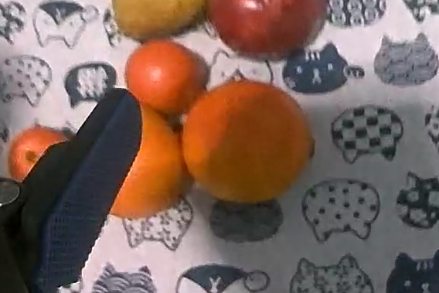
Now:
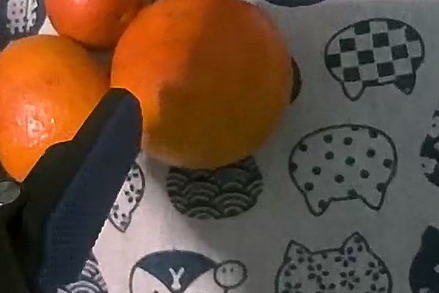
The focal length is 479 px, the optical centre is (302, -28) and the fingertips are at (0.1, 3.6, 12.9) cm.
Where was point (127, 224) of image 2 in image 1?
[176, 245]
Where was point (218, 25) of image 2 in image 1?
[257, 104]
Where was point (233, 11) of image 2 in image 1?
[268, 96]
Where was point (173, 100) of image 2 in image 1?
[221, 156]
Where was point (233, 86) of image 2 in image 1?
[272, 147]
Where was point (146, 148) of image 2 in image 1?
[196, 191]
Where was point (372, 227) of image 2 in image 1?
[361, 252]
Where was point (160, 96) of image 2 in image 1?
[212, 152]
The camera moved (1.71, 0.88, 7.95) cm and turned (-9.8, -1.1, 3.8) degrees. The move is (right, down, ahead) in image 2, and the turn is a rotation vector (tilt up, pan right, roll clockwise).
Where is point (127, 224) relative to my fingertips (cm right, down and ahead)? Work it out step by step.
In image 1: (176, 245)
Lens distortion: too large to triangulate
Depth by eye ≈ 16.8 cm
Right of the camera ≈ -7.2 cm
Down from the camera ≈ 10.4 cm
Offset = (right, down, depth) − fingertips = (-7.2, 10.4, 16.8) − (0.1, 3.6, 12.9) = (-7.3, 6.8, 3.9) cm
Between the fingers? no
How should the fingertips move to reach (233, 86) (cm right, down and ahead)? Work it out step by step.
In image 1: (272, 147)
Lens distortion: small
Corrected for the turn = (272, 147) rotated by (9.8, 1.1, -3.8) degrees = (291, 60)
Parallax in x = 291 − 233 = 58 px
Pixels from centre = 291 − 302 = -11 px
Depth = (focal length × move right − pixels from centre × move ahead) / parallax = (479 × 1.71 − (-11) × 7.95) / 58 = (819.09 − (-87.45)) / 58 = 906.54 / 58 = 15.6 cm
Right of the camera = (x − centre x) × depth / focal length = (233 − 302) × 15.6 / 479 = -2.2 cm
Down from the camera = (y − centre y) × depth / focal length = (86 − (-28)) × 15.6 / 479 = 3.7 cm
Offset = (right, down, depth) − fingertips = (-2.2, 3.7, 15.6) − (0.1, 3.6, 12.9) = (-2.3, 0.1, 2.7) cm
Between the fingers? no
